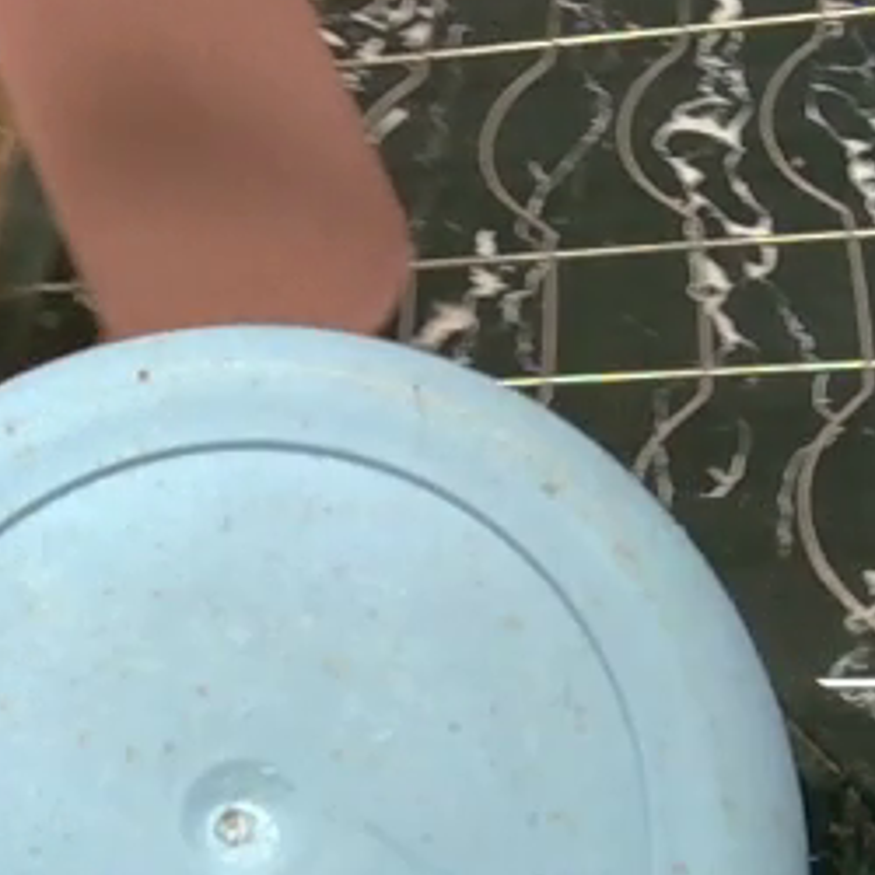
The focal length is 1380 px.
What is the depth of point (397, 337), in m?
0.419
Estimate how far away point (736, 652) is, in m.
0.083
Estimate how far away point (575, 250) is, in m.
0.424
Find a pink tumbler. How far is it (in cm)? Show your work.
Location: (187, 120)
Edge pixels: (25, 143), (313, 15)
Size in pixels = sqrt((313 - 25)^2 + (143 - 15)^2) = 315 px
True size: about 6.9 cm
Distance = focal length * true size / size in pixels = 1380 * 6.9 / 315 = 30.2 cm
